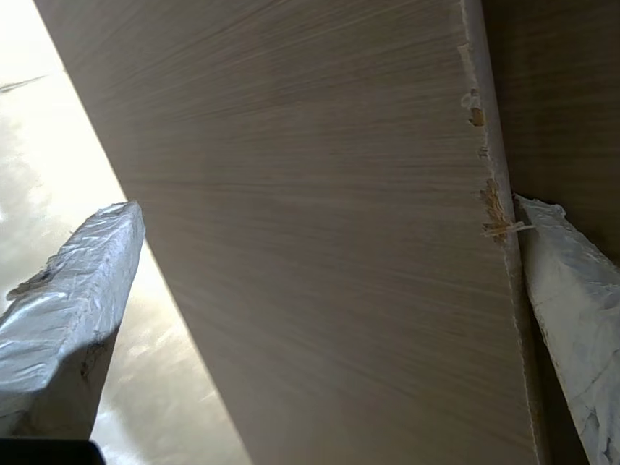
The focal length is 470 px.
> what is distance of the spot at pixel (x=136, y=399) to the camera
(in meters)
~0.478 meters.
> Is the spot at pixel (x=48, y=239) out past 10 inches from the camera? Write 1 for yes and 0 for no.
1
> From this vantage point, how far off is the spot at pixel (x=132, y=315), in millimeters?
~479 millimeters.
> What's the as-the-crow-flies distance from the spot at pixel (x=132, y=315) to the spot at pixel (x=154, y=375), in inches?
~2.8 inches.
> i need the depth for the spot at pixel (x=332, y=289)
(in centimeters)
~15.9 centimeters.
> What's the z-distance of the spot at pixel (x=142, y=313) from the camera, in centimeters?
~47.9 centimeters.
